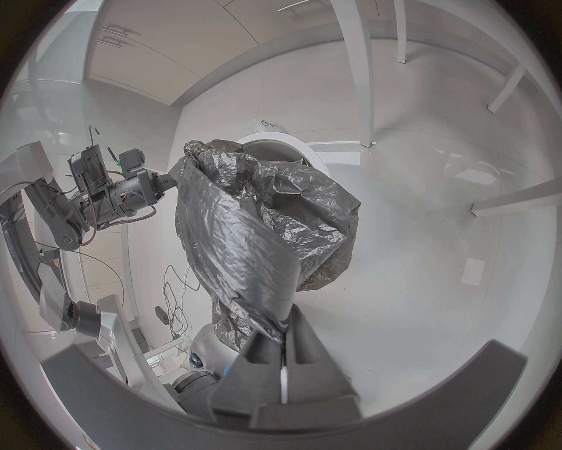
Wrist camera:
In the actual world, the surface at (x=165, y=145) is how far from the surface at (x=331, y=323), in centimeters? Leave out the unit. 133.6
how far away is the surface at (x=338, y=306) from the surface at (x=180, y=105)
[centimeters] Leave out the unit. 148.5
How far does the surface at (x=331, y=323) lie from the point of view of this shot, in centimeters? Leave out the unit. 38.6
Estimate the distance between the camera and the surface at (x=180, y=105). [centimeters] Leave out the unit. 80.5
